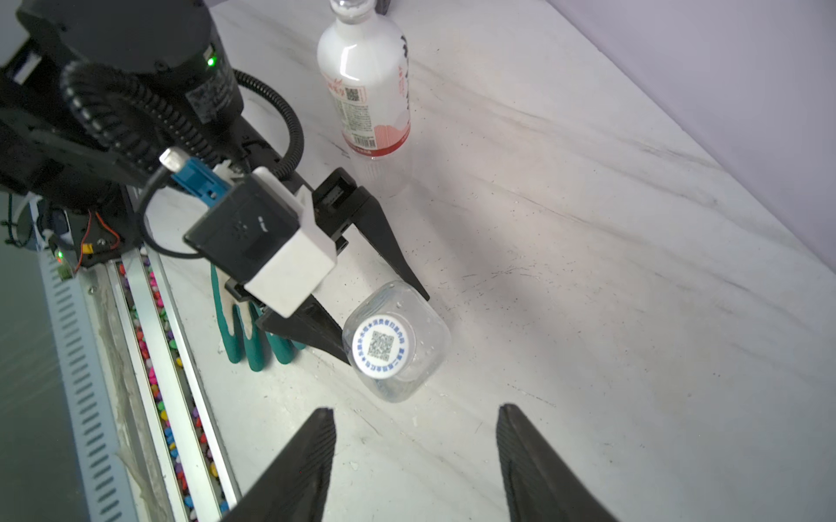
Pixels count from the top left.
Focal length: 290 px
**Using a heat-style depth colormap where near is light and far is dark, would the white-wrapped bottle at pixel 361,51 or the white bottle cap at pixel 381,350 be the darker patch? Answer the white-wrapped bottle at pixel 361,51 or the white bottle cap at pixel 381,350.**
the white-wrapped bottle

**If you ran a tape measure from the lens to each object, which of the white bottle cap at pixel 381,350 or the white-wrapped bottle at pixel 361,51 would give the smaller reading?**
the white bottle cap

